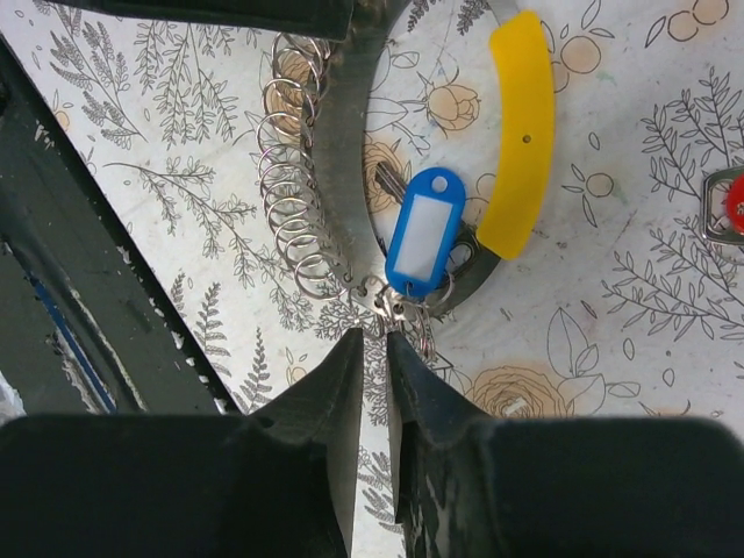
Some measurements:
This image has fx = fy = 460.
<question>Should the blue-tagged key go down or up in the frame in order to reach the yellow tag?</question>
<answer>Up</answer>
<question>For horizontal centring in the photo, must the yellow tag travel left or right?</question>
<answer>Left</answer>
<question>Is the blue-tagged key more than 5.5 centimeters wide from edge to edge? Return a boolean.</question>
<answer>False</answer>
